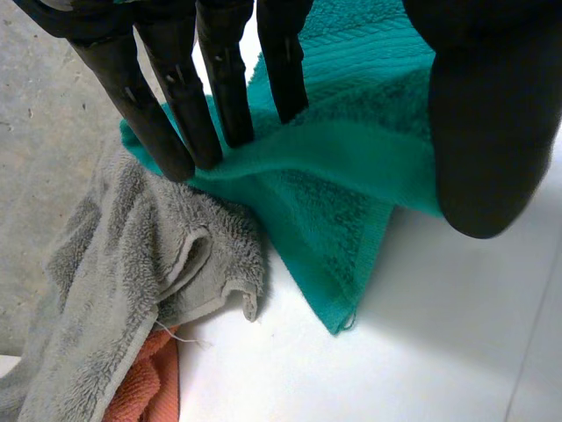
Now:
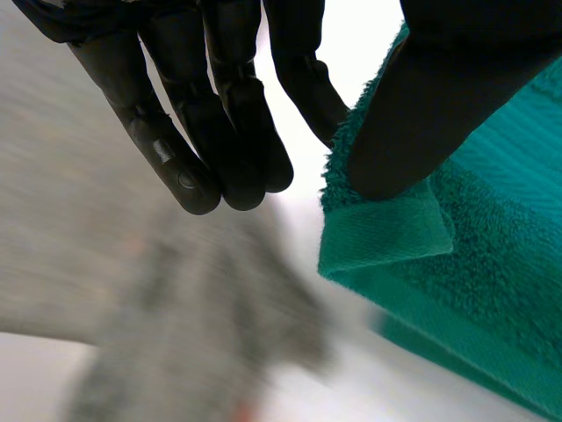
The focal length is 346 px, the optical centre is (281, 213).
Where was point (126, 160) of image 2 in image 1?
[80, 146]
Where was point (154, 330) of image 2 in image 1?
[69, 301]
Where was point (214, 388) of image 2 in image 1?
[107, 348]
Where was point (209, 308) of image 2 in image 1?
[116, 248]
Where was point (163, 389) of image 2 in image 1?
[57, 368]
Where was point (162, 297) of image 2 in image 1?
[83, 261]
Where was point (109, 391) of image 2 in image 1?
[17, 394]
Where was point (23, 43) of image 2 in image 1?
out of view
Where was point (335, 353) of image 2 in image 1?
[280, 277]
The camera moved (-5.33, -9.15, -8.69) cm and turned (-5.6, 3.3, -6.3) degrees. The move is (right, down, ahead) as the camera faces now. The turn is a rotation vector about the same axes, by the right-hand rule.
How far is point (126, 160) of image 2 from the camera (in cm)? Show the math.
Same point in image 1: (80, 146)
Lens distortion: small
Without the rotation = (80, 146) rotated by (5.6, -3.3, 6.3) degrees = (57, 83)
Shift in y = 83 - 160 = -77 px
Pixels from centre = 83 - 213 = -130 px
Depth = (focal length * move down - pixels from centre * move ahead) / shift = (346 * (-9.15) - (-130) * (-8.69)) / (-77) = (-3165.9 - 1129.7) / (-77) = -4295.6 / (-77) = 55.8 cm
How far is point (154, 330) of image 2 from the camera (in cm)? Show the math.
Same point in image 1: (69, 301)
Lens distortion: small
Without the rotation = (69, 301) rotated by (5.6, -3.3, 6.3) degrees = (38, 243)
Shift in x = 38 - 154 = -116 px
Pixels from centre = 38 - 281 = -243 px
Depth = (focal length * move right - pixels from centre * move ahead) / shift = (346 * (-5.33) - (-243) * (-8.69)) / (-116) = (-1844.18 - 2111.67) / (-116) = -3955.85 / (-116) = 34.1 cm
